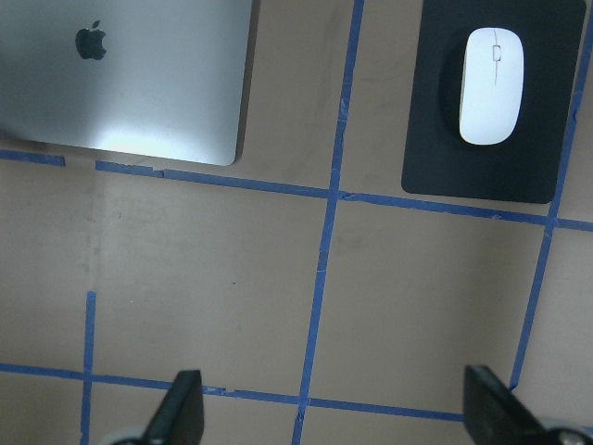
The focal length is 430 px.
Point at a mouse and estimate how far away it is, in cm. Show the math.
Location: (493, 64)
Edges: (487, 145), (497, 28)
Span in pixels = sqrt((497 - 487)**2 + (145 - 28)**2) = 117 px
True span ~ 11.3 cm
Depth = focal length * true span / span in pixels = 430 * 11.3 / 117 = 41.5 cm
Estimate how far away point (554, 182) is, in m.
0.46
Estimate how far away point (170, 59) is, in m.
0.43
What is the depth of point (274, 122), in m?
0.45
